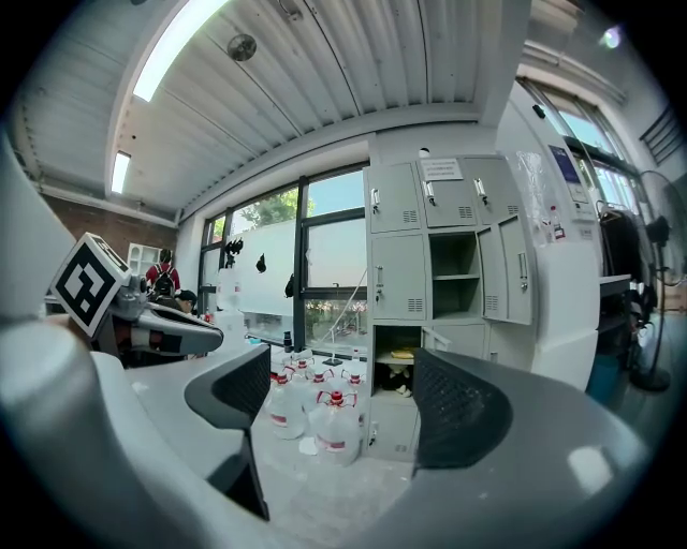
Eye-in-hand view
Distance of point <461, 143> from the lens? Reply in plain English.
The range from the camera to point <461, 143> is 3.4 ft.
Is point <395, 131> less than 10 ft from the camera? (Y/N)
Y
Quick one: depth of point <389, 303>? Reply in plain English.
Point <389, 303> has a depth from the camera of 2.5 ft.
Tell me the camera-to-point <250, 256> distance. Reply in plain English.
Point <250, 256> appears at a camera distance of 7.2 ft.
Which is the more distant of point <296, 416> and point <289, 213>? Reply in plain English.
For point <296, 416> versus point <289, 213>, the deeper object is point <289, 213>.
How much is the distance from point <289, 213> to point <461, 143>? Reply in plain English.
Measured point to point, point <289, 213> and point <461, 143> are 6.8 ft apart.
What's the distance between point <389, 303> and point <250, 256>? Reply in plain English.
The real-world distance between point <389, 303> and point <250, 256> is approximately 7.1 ft.
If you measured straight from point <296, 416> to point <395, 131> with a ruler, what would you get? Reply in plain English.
The Euclidean distance from point <296, 416> to point <395, 131> measures 8.4 ft.
